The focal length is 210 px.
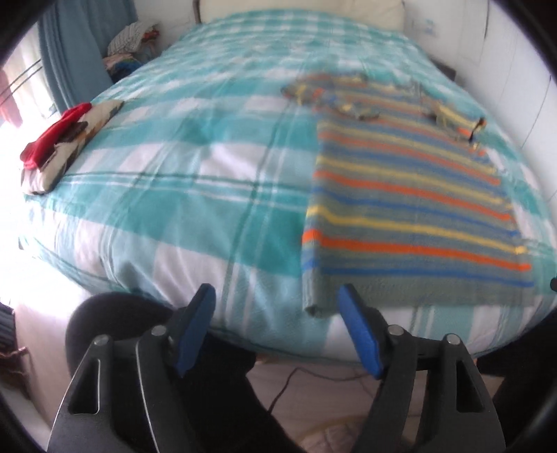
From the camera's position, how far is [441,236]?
0.183 m

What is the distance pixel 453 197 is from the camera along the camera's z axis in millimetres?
210

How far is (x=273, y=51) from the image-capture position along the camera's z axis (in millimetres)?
603

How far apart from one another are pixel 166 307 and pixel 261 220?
13.7 cm

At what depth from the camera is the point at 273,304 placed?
0.171m

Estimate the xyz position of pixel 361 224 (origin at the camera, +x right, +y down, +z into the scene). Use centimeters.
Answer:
(8.3, -0.6, 19.6)

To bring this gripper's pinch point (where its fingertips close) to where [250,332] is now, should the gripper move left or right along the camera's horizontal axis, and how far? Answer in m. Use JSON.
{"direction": "left", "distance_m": 0.022}

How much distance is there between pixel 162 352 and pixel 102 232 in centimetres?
23.2

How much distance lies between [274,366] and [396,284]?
0.541 m

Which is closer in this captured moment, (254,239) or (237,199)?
(254,239)

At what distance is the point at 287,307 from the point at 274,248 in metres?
0.053

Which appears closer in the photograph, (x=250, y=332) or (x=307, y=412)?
(x=250, y=332)

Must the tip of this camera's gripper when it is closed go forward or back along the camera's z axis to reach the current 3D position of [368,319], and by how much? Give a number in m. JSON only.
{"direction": "back", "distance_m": 0.051}

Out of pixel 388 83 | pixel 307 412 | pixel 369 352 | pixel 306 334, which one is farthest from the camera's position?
pixel 307 412

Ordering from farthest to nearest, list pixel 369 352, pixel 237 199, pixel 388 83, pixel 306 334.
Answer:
pixel 388 83
pixel 237 199
pixel 306 334
pixel 369 352

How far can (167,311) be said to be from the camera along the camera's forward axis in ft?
0.626

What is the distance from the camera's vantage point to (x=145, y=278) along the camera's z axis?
0.626 feet

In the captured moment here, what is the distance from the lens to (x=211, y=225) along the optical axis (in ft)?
0.670

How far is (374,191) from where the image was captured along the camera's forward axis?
0.218 metres

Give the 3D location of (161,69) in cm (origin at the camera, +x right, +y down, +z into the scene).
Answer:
(-53.2, -74.6, 67.9)

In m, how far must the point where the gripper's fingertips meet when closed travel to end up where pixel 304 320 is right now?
0.060

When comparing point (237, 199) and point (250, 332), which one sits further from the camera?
point (237, 199)

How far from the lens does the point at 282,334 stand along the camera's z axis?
6.78 inches

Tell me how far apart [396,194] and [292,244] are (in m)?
0.135

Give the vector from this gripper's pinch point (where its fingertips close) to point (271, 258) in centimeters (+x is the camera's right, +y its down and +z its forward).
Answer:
(-0.4, -1.1, 5.5)

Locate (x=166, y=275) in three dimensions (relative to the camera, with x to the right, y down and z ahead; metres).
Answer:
(-0.105, 0.042, 0.185)

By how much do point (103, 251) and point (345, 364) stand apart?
0.297 meters
